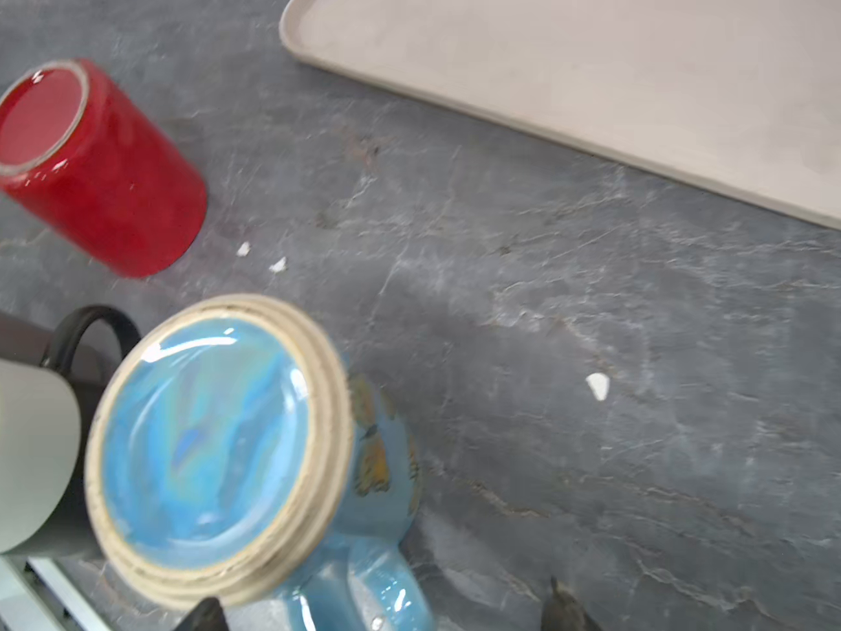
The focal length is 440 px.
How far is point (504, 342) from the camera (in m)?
0.22
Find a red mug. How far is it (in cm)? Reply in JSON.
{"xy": [77, 157], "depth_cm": 22.3}
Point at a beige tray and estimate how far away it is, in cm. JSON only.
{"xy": [807, 106], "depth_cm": 21.6}
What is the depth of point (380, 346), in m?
0.24
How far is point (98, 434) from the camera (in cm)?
12.8
